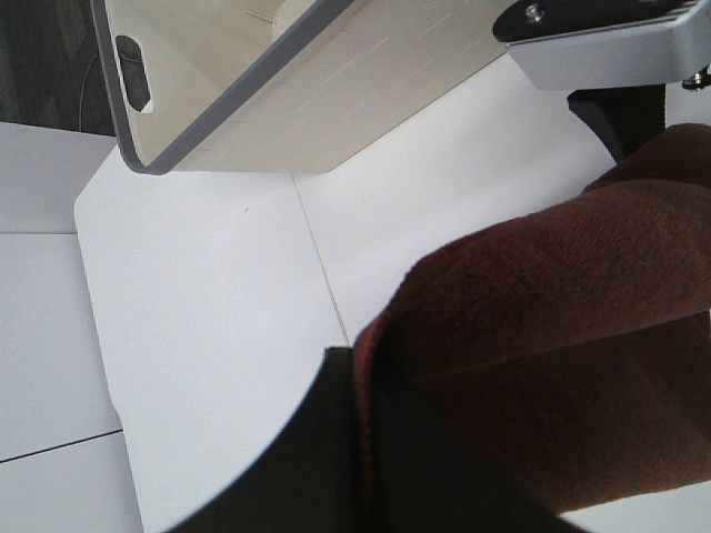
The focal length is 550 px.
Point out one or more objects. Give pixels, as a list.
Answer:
- towel [554,334]

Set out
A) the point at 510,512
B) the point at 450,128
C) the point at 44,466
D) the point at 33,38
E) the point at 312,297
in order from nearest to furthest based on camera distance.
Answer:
the point at 510,512 < the point at 450,128 < the point at 312,297 < the point at 44,466 < the point at 33,38

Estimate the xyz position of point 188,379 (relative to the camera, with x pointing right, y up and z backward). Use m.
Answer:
(-0.241, -0.200, -0.805)

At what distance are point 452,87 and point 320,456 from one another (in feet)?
1.508

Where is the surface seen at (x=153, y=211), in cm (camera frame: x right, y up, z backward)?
(-31.3, 4.8, -86.3)

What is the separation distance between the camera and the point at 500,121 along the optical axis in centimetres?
46.5

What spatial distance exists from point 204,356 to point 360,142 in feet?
1.339

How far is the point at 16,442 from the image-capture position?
2.775ft

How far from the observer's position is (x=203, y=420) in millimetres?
779

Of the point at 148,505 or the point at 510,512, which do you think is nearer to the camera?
the point at 510,512

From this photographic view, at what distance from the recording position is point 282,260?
0.659 metres

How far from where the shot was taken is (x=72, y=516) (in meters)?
0.854

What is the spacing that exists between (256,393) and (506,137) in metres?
0.444

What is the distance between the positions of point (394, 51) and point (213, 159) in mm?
180

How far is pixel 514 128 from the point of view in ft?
1.500

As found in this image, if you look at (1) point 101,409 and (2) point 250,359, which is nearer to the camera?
(2) point 250,359

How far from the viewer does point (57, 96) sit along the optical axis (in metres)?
3.038

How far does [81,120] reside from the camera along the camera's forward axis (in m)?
2.839
